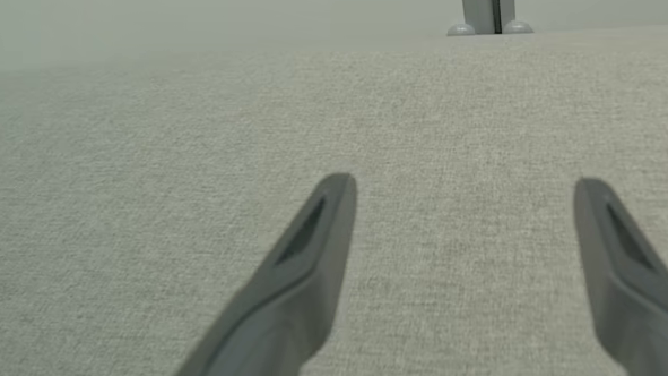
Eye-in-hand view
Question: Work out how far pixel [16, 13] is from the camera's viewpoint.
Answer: 89.8 cm

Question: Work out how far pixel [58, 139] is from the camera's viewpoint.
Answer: 38.3 cm

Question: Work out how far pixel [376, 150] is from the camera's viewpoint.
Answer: 27.8 cm

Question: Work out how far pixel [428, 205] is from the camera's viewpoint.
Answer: 23.5 cm

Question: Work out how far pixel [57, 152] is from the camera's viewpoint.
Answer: 36.7 cm

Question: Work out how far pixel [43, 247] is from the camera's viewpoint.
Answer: 28.8 cm

